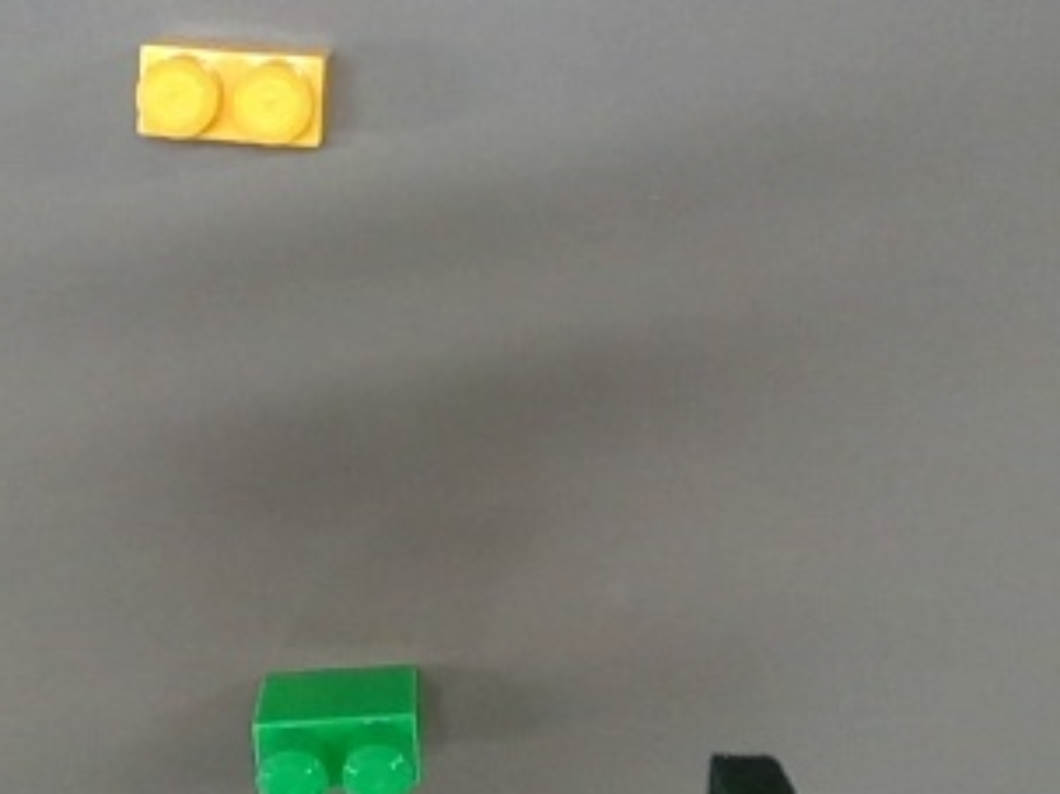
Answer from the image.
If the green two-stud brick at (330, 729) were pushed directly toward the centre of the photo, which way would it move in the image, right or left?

right

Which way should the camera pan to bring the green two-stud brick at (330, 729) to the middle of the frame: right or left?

left

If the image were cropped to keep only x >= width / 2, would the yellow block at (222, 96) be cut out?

yes

